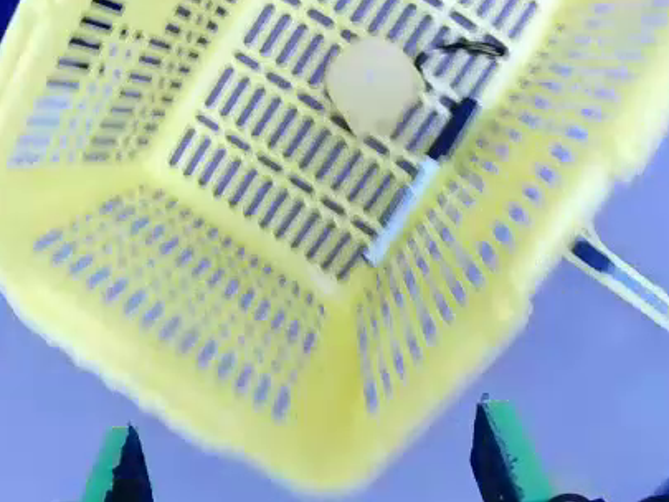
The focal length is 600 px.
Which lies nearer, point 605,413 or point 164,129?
point 164,129

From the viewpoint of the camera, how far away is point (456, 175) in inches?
15.19

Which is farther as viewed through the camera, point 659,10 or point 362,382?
point 362,382

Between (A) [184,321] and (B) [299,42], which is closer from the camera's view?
(A) [184,321]

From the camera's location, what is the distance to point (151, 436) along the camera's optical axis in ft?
1.637

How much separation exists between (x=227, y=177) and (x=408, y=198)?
0.133 metres

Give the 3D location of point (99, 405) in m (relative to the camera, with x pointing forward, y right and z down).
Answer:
(0.496, -0.208, 0.140)

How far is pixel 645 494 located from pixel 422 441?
0.758 ft

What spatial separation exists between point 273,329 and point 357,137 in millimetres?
137

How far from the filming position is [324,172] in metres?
0.422

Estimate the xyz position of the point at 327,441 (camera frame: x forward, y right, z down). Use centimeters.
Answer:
(29.7, -0.2, 9.8)

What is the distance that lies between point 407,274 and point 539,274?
123 millimetres

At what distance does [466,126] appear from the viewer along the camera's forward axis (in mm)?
401

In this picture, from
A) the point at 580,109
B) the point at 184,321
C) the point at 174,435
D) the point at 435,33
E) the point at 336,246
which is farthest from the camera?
the point at 174,435

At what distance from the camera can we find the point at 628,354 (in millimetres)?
446

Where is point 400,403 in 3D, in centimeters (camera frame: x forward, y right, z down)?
(26.9, 3.1, 7.0)

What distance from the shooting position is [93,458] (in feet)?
1.682

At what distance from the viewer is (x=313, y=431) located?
30.1 centimetres

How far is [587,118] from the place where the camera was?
10.18 inches

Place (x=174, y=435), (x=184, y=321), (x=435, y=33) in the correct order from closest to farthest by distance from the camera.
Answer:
(x=184, y=321)
(x=435, y=33)
(x=174, y=435)

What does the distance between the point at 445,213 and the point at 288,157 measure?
125mm

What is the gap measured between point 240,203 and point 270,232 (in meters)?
0.030

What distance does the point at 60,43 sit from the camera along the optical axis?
251 mm
